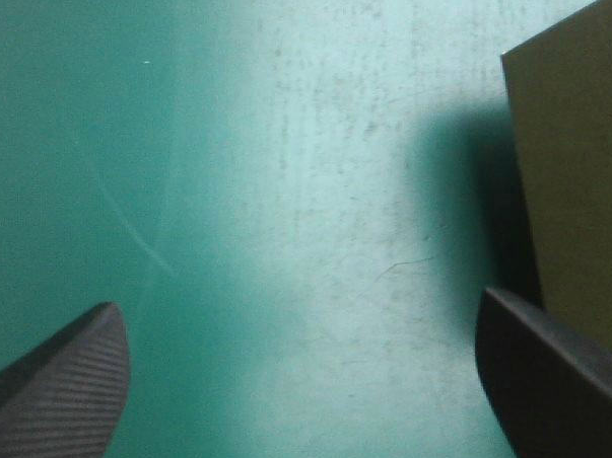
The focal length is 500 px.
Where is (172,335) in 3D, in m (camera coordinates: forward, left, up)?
(0.292, 0.077, -0.061)

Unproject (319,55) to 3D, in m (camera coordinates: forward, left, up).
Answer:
(0.323, -0.009, 0.114)

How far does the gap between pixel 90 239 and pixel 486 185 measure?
250 mm

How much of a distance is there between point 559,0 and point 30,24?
13.89 inches

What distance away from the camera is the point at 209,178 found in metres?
0.303

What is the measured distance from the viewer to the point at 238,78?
1.023 feet

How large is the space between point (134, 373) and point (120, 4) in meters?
0.222

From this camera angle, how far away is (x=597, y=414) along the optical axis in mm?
78

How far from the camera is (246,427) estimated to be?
295 mm

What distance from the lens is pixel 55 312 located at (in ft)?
0.927

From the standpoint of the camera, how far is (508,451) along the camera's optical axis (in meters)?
0.321

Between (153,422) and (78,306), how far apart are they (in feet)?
0.253

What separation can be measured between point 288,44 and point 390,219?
131 millimetres

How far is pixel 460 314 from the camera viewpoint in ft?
1.063

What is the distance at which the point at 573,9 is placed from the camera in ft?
1.172

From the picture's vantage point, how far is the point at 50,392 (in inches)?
3.42

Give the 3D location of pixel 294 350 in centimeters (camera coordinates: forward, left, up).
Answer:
(30.3, 0.7, -7.2)
